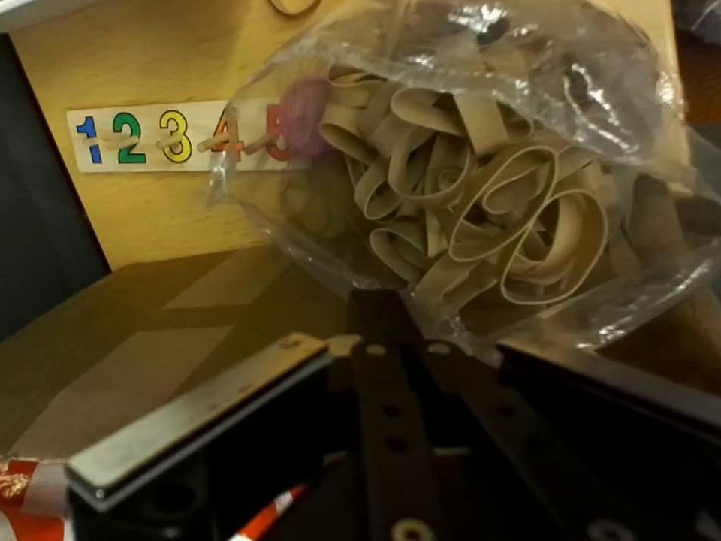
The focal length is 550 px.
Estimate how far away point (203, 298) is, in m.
0.368
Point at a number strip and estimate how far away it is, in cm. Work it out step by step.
Location: (152, 128)
Edge pixels: (183, 104), (185, 170)
Span in pixels = √((185 - 183)² + (170 - 104)²) = 66 px
Physical span ≈ 5.3 cm
Depth = focal length × physical span / span in pixels = 550 × 5.3 / 66 = 44.2 cm
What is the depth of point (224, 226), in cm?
47.0
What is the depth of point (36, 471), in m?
0.227
